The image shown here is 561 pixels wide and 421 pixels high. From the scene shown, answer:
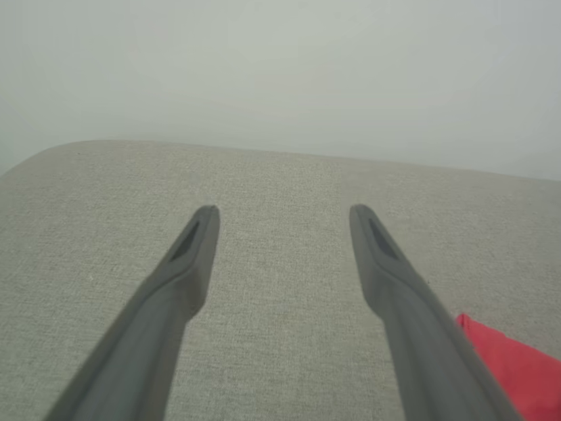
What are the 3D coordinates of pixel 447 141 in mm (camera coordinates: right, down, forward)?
(322, -134, 620)

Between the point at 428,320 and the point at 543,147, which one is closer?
the point at 428,320

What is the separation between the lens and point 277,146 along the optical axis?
0.657 metres

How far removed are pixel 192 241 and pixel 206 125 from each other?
23.54 inches

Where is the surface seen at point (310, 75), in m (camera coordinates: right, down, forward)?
(0.053, -0.239, 0.572)

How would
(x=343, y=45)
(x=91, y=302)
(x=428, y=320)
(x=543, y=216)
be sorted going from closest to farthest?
(x=428, y=320) < (x=91, y=302) < (x=543, y=216) < (x=343, y=45)

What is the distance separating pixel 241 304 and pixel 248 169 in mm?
215

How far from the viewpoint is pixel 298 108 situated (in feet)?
2.000

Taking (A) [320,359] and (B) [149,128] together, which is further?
(B) [149,128]

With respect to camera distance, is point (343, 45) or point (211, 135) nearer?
point (343, 45)

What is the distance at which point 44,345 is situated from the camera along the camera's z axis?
0.231 metres

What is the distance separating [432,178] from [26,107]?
2.513ft

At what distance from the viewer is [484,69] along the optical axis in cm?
53.9

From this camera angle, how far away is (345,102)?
0.594m

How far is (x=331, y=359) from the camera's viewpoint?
0.229 metres

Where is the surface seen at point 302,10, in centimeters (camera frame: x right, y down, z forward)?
(3.4, -32.2, 51.4)

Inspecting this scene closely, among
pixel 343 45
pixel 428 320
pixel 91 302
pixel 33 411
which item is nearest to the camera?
pixel 428 320

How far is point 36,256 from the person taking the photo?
0.963ft

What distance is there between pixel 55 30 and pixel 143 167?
0.373 m

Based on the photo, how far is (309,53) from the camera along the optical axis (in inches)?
21.70

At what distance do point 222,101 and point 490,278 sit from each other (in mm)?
514

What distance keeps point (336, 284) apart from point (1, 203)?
1.180 ft

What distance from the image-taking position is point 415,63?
1.783 feet
